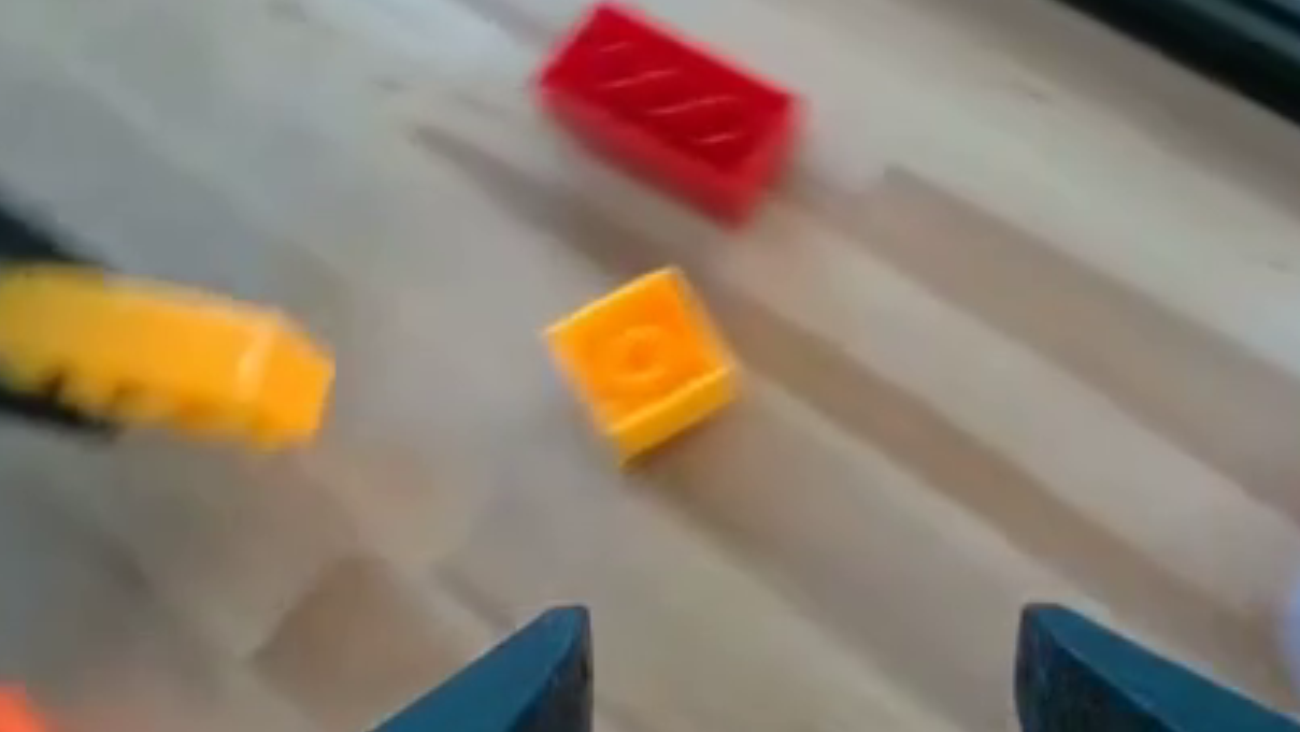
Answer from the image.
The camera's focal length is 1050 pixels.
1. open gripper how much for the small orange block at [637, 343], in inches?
My estimate is 1.4 inches.
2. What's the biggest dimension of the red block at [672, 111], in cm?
I'd guess 6.6 centimeters.
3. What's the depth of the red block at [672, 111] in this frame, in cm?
Somewhere near 26.7 centimeters.
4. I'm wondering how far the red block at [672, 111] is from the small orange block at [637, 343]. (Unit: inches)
Best guess: 2.5 inches.
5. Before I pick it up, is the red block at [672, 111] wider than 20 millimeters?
Yes
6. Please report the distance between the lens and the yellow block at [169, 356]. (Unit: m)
Looks like 0.232 meters.
